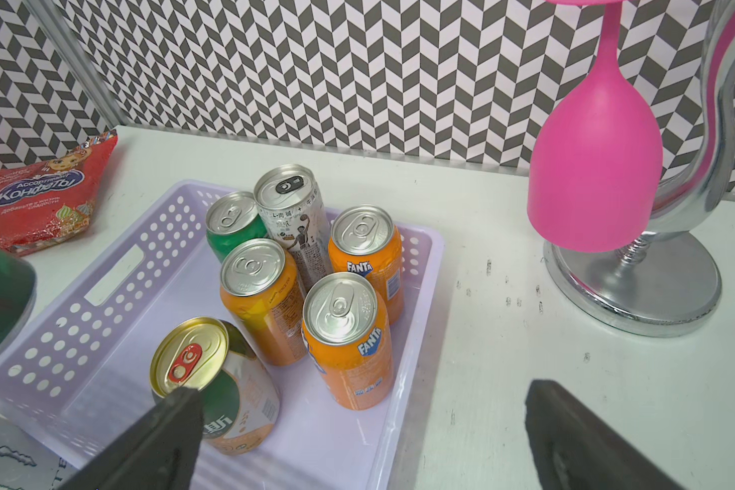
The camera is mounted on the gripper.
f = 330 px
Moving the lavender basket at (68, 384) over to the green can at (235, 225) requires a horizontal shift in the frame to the right.
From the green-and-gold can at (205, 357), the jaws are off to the right as seen in the photo.
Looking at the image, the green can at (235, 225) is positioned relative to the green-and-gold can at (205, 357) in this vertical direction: up.
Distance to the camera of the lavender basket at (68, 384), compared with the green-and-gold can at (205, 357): farther.
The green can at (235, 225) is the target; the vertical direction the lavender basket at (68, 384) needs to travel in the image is up.
